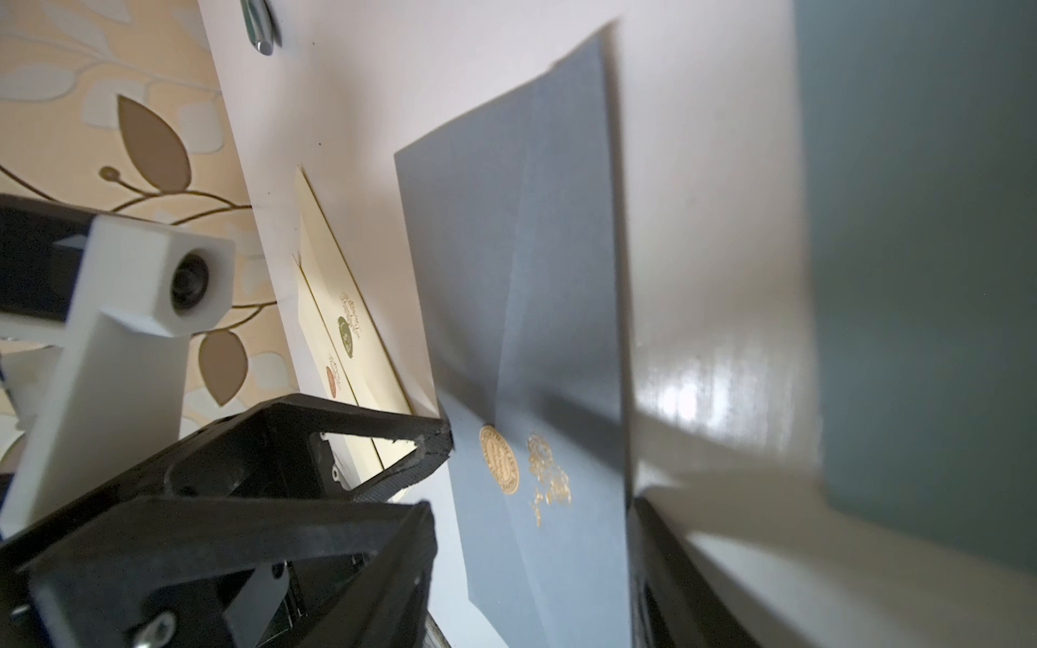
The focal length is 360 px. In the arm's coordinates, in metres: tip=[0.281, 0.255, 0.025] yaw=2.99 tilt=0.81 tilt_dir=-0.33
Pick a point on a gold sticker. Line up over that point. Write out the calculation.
Gold sticker: pixel (549, 473)
Where the gripper would land: (577, 484)
Offset right in the image ≈ -0.013 m
Offset up in the image ≈ -0.004 m
Image right, in the arm's axes = (cos(yaw), sin(yaw)) = (cos(2.99), sin(2.99)) = (-0.989, 0.151)
Image up, in the arm's axes = (-sin(yaw), cos(yaw)) = (-0.151, -0.989)
Move = offset right * image right + offset up * image up = -0.013 * (-0.989, 0.151) + (-0.004) * (-0.151, -0.989) = (0.013, 0.002) m
Target = tip + move = (0.281, 0.255) + (0.013, 0.002) = (0.294, 0.257) m
Distance to move = sqrt(0.013^2 + 0.002^2) = 0.013 m
Lined up before the move (within 0.02 m)? 0.013 < 0.02, so yes
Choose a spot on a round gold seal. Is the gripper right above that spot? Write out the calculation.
Round gold seal: pixel (498, 455)
Where the gripper would land: (577, 484)
Offset right in the image ≈ -0.039 m
Offset up in the image ≈ -0.013 m (measured in the arm's xy plane; from this camera angle, the point appears above the landing spot)
Image right, in the arm's axes = (cos(yaw), sin(yaw)) = (cos(2.99), sin(2.99)) = (-0.989, 0.151)
Image up, in the arm's axes = (-sin(yaw), cos(yaw)) = (-0.151, -0.989)
Move = offset right * image right + offset up * image up = -0.039 * (-0.989, 0.151) + (-0.013) * (-0.151, -0.989) = (0.041, 0.007) m
Target = tip + move = (0.281, 0.255) + (0.041, 0.007) = (0.322, 0.262) m
Distance to move = sqrt(0.041^2 + 0.007^2) = 0.042 m
Lined up (within 0.02 m)? 0.042 >= 0.02, so no
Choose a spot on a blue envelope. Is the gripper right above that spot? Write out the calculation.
Blue envelope: pixel (505, 179)
Where the gripper would land: (577, 484)
Offset right in the image ≈ -0.027 m
Offset up in the image ≈ 0.080 m
Image right, in the arm's axes = (cos(yaw), sin(yaw)) = (cos(2.99), sin(2.99)) = (-0.989, 0.151)
Image up, in the arm's axes = (-sin(yaw), cos(yaw)) = (-0.151, -0.989)
Move = offset right * image right + offset up * image up = -0.027 * (-0.989, 0.151) + 0.080 * (-0.151, -0.989) = (0.015, -0.083) m
Target = tip + move = (0.281, 0.255) + (0.015, -0.083) = (0.296, 0.172) m
Distance to move = sqrt(0.015^2 + (-0.083)^2) = 0.084 m
Lined up (within 0.02 m)? 0.084 >= 0.02, so no
